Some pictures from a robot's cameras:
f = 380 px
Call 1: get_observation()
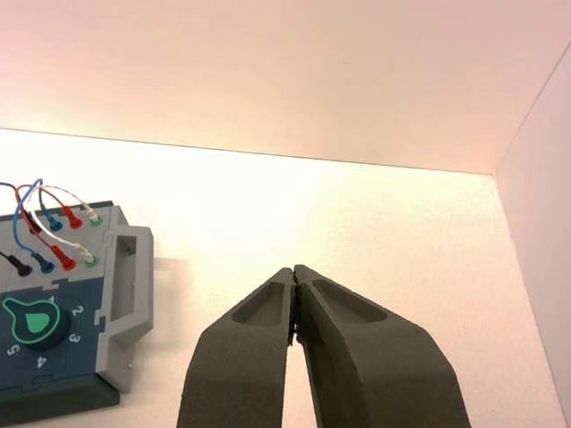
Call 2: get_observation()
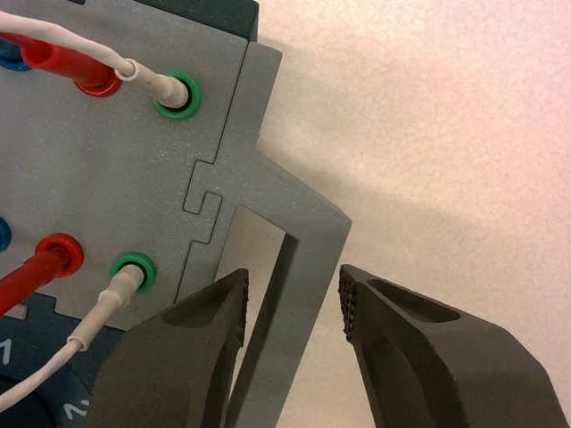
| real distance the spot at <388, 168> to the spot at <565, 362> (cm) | 17 |
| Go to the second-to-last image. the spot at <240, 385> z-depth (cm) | 7 |
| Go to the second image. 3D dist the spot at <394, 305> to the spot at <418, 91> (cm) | 14 |
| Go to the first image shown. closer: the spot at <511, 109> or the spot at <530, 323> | spot at <530, 323> |
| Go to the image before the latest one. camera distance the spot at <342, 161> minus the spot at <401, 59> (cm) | 14 |
